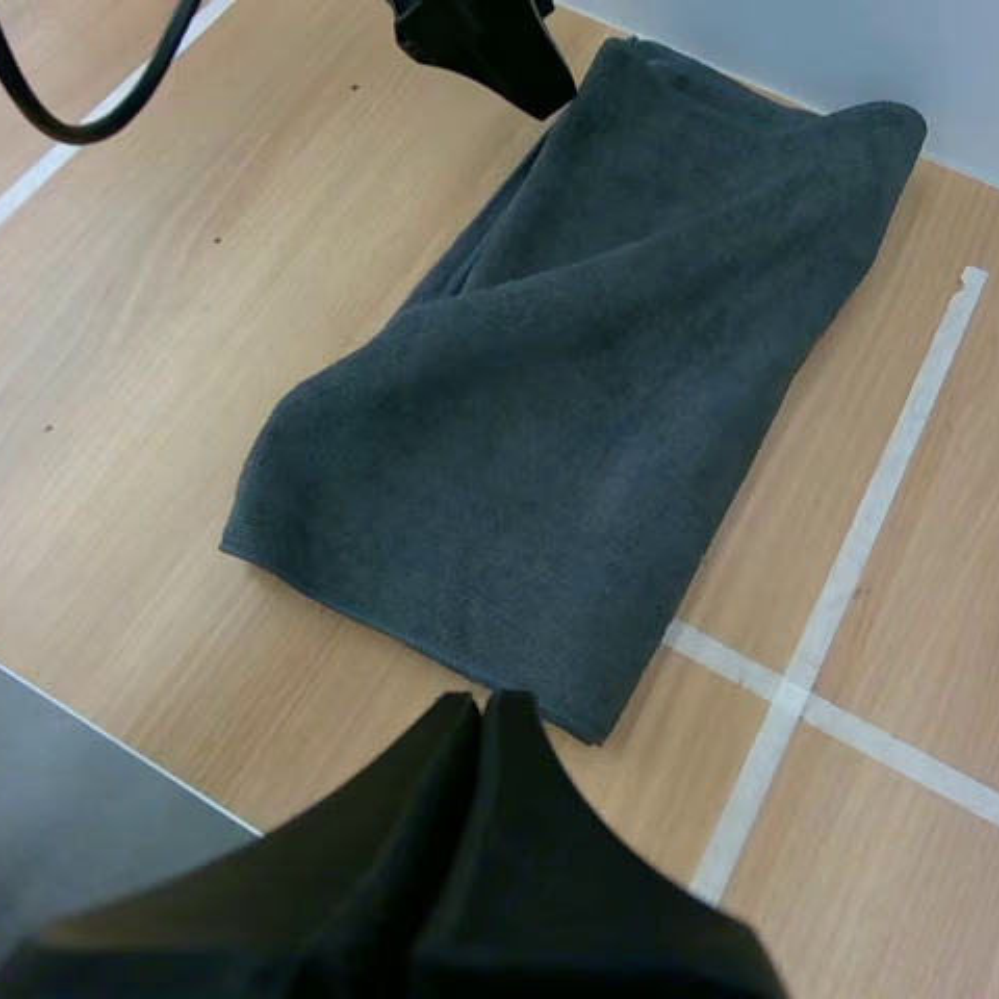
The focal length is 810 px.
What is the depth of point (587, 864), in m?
0.068
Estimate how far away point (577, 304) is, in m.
0.373
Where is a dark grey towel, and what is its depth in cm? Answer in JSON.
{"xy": [500, 488], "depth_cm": 33.8}
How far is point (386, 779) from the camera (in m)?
0.085
